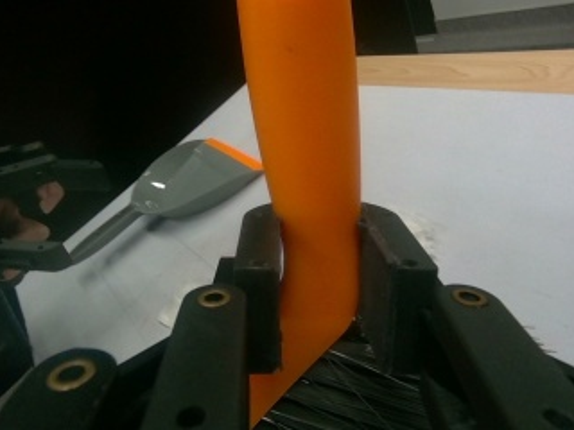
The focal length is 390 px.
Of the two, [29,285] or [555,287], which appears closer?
[555,287]

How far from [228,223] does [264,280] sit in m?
0.365

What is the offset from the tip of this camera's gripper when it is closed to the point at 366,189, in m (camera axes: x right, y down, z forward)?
(0.067, -0.031, 0.254)

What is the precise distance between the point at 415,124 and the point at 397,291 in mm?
359

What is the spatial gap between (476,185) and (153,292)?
0.326 meters

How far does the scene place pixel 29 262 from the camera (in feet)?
0.793

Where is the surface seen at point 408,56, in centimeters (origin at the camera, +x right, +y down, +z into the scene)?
(16.8, -22.0, 54.1)

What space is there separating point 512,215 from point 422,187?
77 mm

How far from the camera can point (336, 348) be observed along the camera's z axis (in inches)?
10.48

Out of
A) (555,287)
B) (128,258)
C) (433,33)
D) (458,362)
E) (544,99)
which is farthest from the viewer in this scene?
(433,33)

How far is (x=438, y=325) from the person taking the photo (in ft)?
0.231

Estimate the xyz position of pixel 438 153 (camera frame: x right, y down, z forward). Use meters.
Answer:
(0.138, -0.056, 0.355)

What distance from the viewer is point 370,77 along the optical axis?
54.4 cm

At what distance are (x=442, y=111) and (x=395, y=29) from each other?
1047mm

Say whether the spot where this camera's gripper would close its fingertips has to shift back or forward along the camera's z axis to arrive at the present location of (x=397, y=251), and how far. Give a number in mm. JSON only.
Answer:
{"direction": "back", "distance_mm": 32}

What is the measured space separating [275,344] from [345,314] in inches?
1.23

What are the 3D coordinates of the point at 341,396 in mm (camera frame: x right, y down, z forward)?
(34, 114, 243)

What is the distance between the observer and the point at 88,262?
516 millimetres

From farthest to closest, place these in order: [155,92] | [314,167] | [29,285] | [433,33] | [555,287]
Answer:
[433,33] > [155,92] > [29,285] > [555,287] > [314,167]

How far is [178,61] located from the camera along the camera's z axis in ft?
3.016

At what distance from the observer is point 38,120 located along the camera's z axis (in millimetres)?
788

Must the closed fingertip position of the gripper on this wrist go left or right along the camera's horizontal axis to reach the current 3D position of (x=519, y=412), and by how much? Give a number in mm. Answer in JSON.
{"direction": "right", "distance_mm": 21}

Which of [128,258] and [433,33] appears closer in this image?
[128,258]

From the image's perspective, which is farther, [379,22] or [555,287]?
[379,22]

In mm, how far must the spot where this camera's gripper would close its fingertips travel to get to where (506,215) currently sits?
222

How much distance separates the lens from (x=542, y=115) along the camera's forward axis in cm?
32.8

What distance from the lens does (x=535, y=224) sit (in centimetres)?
26.3
